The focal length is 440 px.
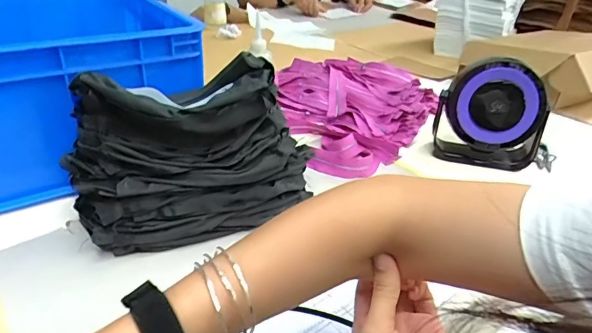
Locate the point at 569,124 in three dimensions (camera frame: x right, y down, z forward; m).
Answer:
(0.603, -0.092, 0.971)

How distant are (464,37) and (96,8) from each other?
3.462ft

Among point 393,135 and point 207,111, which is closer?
point 207,111

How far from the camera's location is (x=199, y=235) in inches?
20.05

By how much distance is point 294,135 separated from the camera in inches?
31.32

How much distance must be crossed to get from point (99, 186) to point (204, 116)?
128mm

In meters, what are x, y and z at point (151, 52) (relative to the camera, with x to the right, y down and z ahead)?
(-0.180, -0.143, 0.550)

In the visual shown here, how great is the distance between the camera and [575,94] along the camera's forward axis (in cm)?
101.0

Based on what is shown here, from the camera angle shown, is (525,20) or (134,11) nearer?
(134,11)

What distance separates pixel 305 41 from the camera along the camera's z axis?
5.289 ft

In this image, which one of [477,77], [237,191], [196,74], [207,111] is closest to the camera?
[207,111]

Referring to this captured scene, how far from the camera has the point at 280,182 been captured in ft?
1.771

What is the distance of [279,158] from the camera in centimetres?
51.0

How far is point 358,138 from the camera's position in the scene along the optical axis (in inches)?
28.93

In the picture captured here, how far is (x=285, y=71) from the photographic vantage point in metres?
0.975

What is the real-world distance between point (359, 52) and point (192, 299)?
144.8 centimetres

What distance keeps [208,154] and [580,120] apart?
0.902 metres

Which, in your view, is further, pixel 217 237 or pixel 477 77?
pixel 477 77

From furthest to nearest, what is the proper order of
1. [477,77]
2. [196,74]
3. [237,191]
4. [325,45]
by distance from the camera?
[325,45] > [477,77] > [196,74] > [237,191]

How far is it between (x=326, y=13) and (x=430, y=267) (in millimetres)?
1813

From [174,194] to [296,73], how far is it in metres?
0.540

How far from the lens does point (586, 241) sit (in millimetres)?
238

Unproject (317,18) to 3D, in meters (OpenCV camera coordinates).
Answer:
(0.097, -0.656, 1.954)
